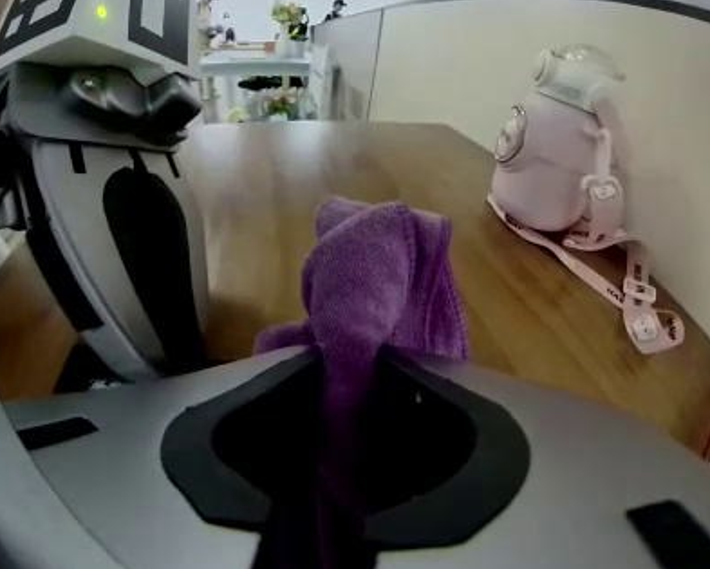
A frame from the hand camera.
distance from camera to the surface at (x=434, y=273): 12 centimeters.
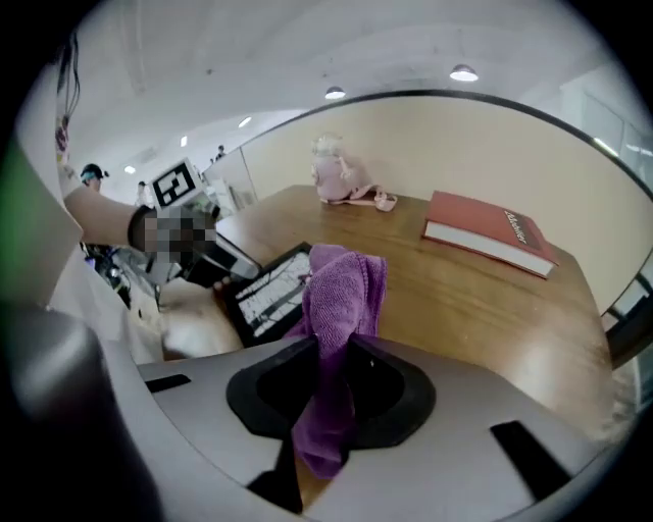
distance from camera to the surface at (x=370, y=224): 30 centimeters.
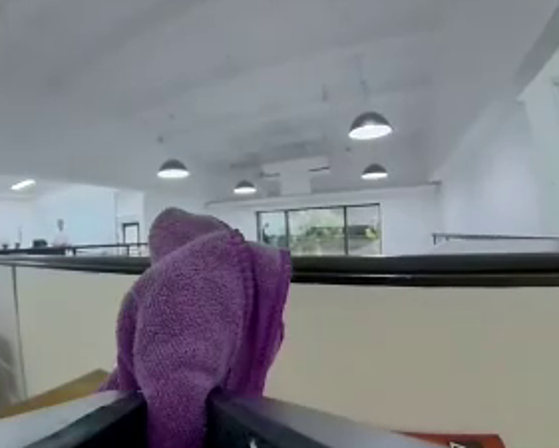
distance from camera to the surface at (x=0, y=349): 82 centimeters.
